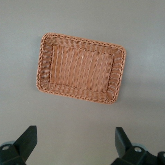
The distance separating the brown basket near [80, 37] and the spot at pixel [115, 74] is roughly 22 cm.
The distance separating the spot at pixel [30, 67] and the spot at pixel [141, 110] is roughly 56 cm.
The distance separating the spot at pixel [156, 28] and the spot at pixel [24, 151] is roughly 66 cm.
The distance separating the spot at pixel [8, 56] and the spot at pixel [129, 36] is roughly 55 cm.
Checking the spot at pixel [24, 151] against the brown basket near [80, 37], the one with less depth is the spot at pixel [24, 151].
